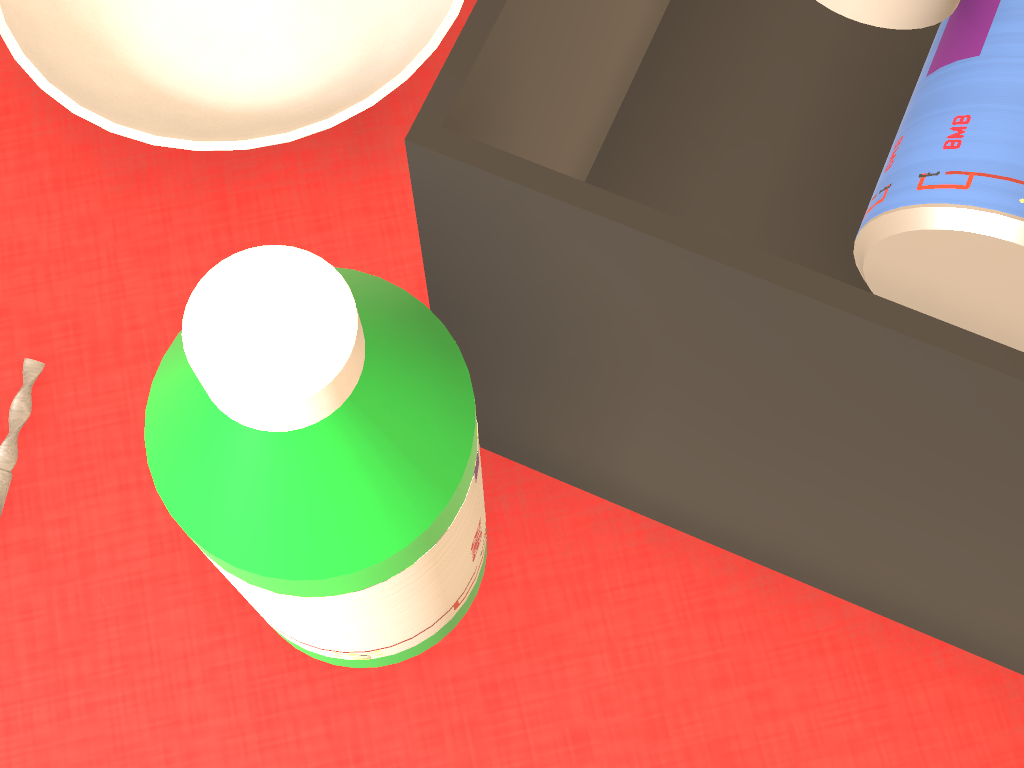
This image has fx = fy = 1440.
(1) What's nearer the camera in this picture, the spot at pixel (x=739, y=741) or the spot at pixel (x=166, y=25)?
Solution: the spot at pixel (x=739, y=741)
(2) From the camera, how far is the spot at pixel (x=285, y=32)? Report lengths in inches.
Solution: 17.8 in
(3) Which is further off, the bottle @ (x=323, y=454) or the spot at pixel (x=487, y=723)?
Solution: the spot at pixel (x=487, y=723)
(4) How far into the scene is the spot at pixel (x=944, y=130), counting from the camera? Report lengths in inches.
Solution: 14.6 in
